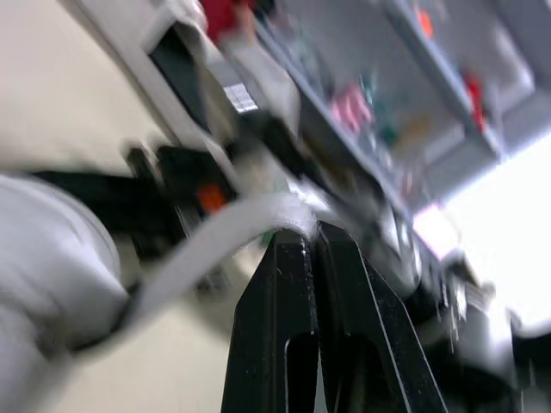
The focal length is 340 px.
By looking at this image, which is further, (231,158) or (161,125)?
(161,125)

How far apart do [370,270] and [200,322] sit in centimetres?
18.0

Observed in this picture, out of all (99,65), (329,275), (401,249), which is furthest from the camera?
(99,65)

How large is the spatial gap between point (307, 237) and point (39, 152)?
19.7 centimetres

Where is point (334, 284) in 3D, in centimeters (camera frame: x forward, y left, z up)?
(6.7, -1.1, -1.5)

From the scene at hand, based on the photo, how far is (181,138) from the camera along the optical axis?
323 millimetres

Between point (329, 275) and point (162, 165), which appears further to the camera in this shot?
point (162, 165)

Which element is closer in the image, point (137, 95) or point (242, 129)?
point (242, 129)

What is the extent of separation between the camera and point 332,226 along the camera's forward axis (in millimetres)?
89

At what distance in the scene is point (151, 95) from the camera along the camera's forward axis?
1.047 ft

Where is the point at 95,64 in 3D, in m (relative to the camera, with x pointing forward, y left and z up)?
(0.302, 0.163, 0.129)

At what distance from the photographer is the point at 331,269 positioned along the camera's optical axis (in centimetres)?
7.1

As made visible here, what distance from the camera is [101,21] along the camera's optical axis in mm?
312

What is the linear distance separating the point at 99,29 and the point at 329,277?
35.3 cm

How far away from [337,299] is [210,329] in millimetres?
186

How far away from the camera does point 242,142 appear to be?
0.532 feet

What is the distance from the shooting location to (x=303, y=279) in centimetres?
6.7

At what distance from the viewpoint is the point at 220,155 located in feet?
0.597

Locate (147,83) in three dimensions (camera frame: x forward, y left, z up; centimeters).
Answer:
(31.8, 12.2, 11.7)

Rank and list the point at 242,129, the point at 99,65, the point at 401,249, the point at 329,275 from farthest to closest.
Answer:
the point at 99,65, the point at 401,249, the point at 242,129, the point at 329,275

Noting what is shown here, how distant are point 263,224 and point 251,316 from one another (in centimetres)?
2.9

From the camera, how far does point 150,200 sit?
0.182 metres
